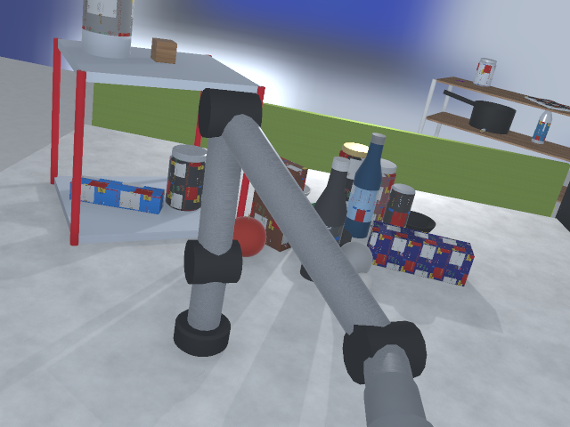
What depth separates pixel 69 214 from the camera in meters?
1.08

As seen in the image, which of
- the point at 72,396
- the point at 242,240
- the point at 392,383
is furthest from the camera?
the point at 242,240

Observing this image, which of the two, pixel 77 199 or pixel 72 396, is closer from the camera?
pixel 72 396

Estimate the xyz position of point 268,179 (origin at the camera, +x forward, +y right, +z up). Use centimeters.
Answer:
(65.6, -1.9, 4.0)

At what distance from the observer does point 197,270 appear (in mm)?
737

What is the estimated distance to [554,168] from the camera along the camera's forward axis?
5.535ft

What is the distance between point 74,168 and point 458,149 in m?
1.14

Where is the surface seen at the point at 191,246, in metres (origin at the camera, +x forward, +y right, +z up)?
(0.753, -0.124, -0.044)

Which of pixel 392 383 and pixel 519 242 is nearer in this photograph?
pixel 392 383

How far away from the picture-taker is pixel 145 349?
786 millimetres

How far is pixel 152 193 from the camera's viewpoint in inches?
45.15

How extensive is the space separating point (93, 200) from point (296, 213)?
0.64 meters

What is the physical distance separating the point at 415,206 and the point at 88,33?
3.013 feet

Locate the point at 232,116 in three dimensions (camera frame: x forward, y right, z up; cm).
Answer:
(68.6, -6.4, 11.6)

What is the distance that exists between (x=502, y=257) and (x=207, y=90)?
0.90m

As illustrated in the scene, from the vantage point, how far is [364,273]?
1.03 m

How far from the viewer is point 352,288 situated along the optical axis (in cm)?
60.4

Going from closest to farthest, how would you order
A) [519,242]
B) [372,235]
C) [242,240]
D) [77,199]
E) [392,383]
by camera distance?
[392,383] → [77,199] → [242,240] → [372,235] → [519,242]

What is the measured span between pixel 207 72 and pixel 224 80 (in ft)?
0.20

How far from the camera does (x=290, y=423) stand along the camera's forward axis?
706 millimetres

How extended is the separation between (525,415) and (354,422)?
26.0 cm

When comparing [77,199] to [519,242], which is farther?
[519,242]

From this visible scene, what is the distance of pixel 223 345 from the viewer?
31.57 inches
